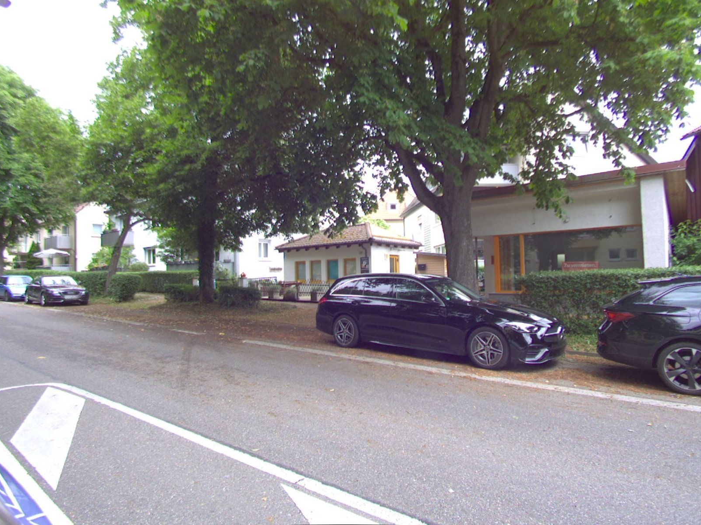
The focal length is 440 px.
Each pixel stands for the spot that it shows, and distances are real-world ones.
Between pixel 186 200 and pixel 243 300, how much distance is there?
391 centimetres

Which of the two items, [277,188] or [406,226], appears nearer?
[277,188]

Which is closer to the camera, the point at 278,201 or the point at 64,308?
the point at 278,201

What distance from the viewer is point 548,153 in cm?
959

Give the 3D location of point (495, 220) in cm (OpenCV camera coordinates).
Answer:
(494, -141, 1493)

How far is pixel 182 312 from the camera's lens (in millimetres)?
16163

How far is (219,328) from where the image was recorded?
11.7 meters

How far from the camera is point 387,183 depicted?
15542 mm

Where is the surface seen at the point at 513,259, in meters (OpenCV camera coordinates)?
(6.05, -0.10, 16.27)

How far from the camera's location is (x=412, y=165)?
1093 cm

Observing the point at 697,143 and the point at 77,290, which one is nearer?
the point at 697,143

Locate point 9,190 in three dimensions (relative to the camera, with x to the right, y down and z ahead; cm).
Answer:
(-2453, -500, 3126)

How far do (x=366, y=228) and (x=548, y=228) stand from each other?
1050 centimetres

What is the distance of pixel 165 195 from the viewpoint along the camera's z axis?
12.1m

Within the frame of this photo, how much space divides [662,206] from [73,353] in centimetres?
1428

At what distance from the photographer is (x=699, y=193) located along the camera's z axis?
14.2 m

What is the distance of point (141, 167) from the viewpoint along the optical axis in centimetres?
1508

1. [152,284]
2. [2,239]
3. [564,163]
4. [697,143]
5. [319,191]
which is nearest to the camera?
[564,163]

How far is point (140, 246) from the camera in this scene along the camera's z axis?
3470 cm

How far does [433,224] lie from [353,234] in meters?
11.0

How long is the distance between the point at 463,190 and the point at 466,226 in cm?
82

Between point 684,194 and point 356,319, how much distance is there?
450 inches

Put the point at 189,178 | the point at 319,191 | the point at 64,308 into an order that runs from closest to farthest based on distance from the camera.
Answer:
the point at 189,178 < the point at 319,191 < the point at 64,308
